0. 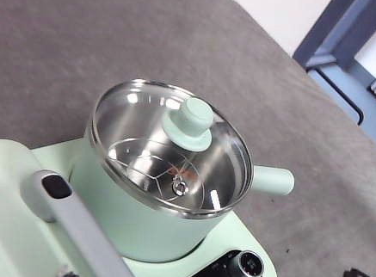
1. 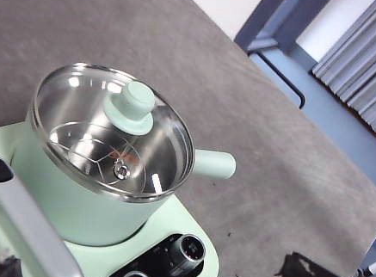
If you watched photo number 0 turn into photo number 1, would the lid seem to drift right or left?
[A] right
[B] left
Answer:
[B] left
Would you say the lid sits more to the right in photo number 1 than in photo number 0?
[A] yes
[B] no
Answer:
[B] no
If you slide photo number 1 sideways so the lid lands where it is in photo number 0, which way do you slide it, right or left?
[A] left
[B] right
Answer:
[B] right
